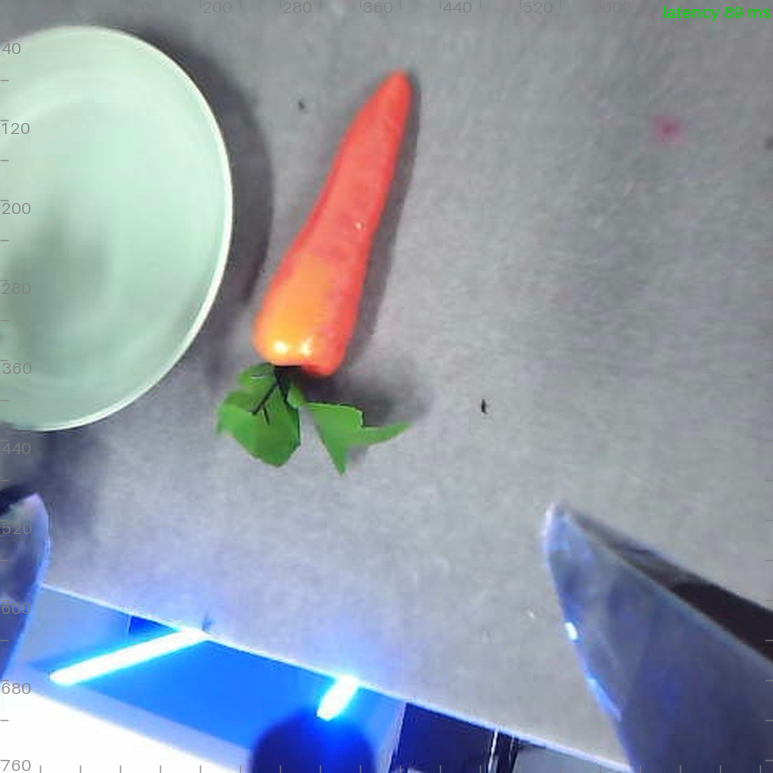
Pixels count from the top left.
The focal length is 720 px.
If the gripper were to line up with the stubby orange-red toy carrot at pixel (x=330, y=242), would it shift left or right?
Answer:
right
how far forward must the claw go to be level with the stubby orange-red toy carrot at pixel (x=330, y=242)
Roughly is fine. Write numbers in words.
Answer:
twenty centimetres
